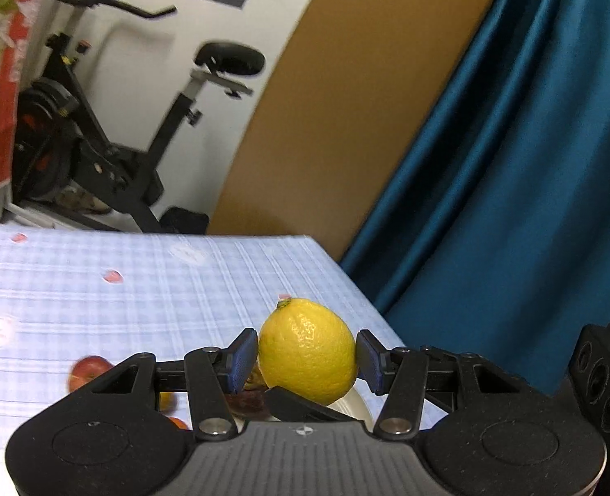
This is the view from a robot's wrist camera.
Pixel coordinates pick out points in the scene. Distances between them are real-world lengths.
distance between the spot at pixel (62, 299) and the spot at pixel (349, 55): 59.9 centimetres
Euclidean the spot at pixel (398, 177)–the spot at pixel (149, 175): 77.9 centimetres
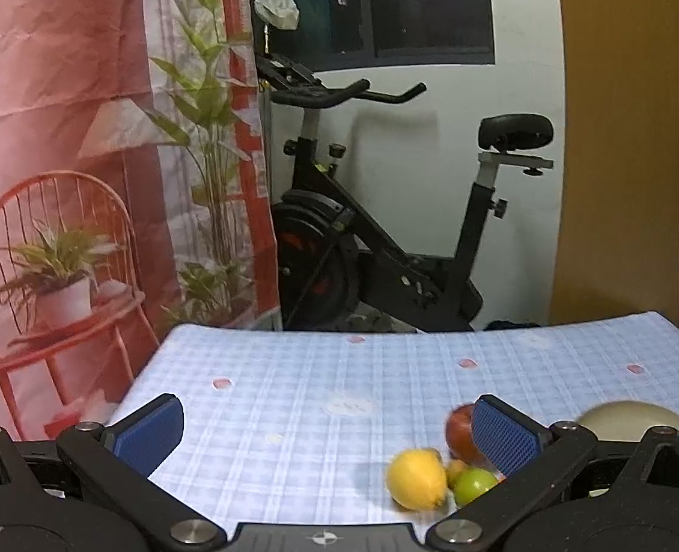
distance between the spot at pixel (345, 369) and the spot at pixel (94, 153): 70.9 centimetres
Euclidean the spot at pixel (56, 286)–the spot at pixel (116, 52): 53.8 centimetres
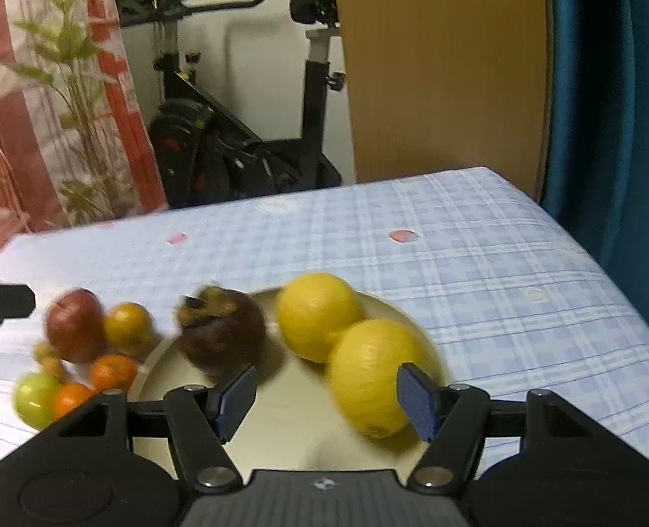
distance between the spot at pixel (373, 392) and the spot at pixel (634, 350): 21.4 centimetres
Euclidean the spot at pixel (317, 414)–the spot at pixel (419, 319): 10.9 centimetres
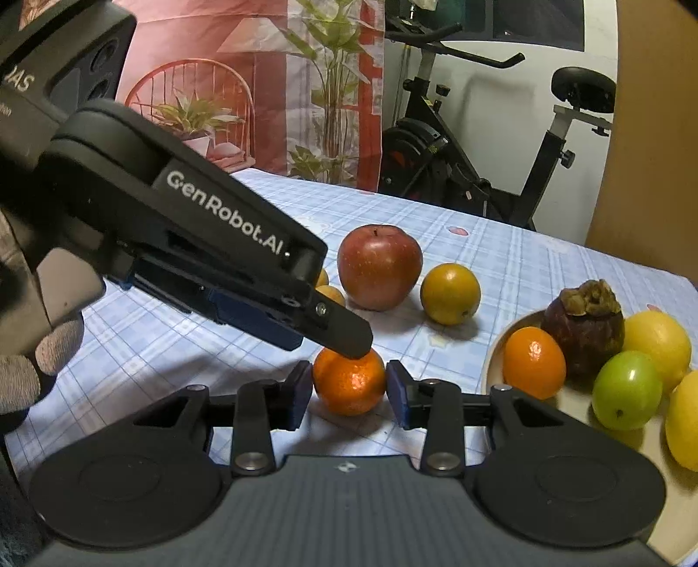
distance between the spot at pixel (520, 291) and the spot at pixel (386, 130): 117.4 centimetres
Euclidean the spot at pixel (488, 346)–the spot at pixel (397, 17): 133.0 centimetres
